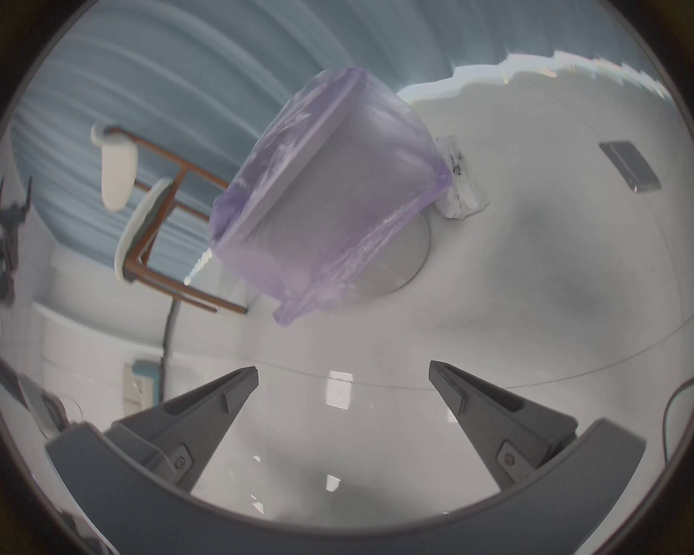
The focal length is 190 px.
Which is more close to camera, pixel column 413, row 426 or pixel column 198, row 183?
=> pixel column 413, row 426
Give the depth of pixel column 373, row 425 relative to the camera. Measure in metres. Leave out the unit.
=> 0.224
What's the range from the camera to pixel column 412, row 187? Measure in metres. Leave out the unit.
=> 0.128
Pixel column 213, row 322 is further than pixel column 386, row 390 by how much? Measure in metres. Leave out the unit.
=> 0.559
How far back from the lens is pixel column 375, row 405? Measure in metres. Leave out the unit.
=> 0.236
